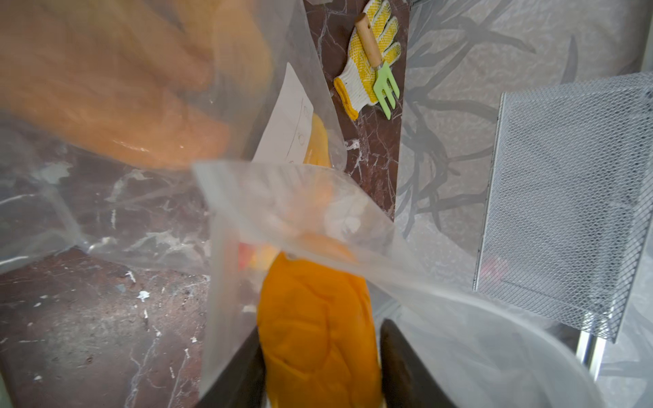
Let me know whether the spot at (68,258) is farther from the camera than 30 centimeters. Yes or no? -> No.
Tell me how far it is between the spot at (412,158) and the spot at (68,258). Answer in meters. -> ~0.641 meters.
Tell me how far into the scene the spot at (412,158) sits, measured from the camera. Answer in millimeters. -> ~621 millimeters.
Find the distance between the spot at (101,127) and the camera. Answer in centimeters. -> ~15.1 centimeters.
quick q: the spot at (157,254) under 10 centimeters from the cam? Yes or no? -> No.
